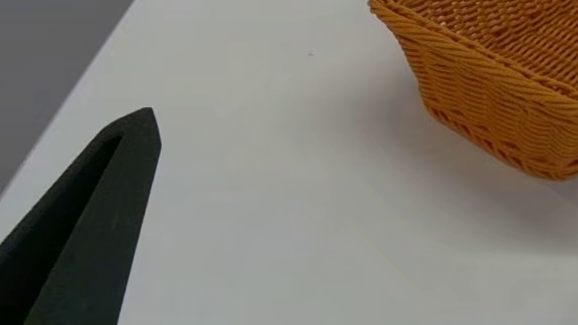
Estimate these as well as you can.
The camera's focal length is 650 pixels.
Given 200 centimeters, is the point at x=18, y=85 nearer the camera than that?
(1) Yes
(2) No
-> 1
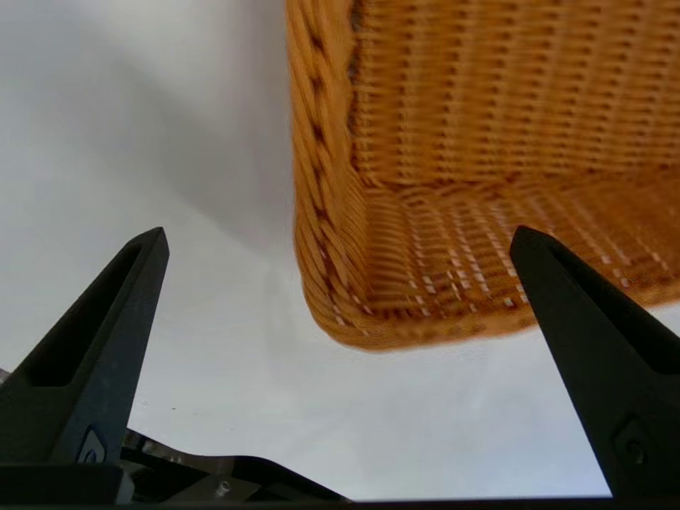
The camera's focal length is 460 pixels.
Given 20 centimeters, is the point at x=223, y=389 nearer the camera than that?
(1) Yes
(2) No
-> 2
